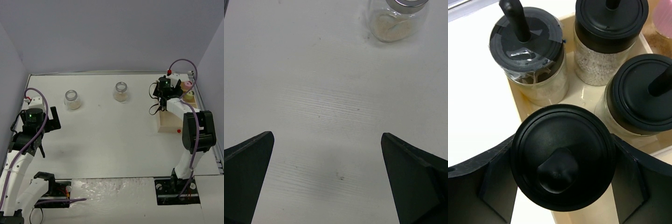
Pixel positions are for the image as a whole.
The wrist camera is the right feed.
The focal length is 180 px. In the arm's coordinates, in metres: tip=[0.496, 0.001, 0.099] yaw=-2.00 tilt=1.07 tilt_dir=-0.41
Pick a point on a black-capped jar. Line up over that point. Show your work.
Black-capped jar: at (562, 140)
Where the gripper would land: (564, 136)
Error right in the image: about 0.002 m
Error up in the image: about -0.006 m
Image right, in the arm's axes = (cos(yaw), sin(yaw)) = (cos(-2.00), sin(-2.00)) = (-0.416, -0.909)
Image up, in the arm's axes = (-sin(yaw), cos(yaw)) = (0.909, -0.416)
Move = error right * image right + error up * image up = 0.002 * (-0.416, -0.909) + (-0.006) * (0.909, -0.416) = (-0.006, 0.001) m
Goal = tip + move = (0.496, 0.001) + (-0.006, 0.001) = (0.490, 0.002) m
Length of the move = sqrt((-0.006)^2 + 0.001^2) = 0.006 m
Lined up to begin with (within 0.02 m)? 0.006 < 0.02, so yes
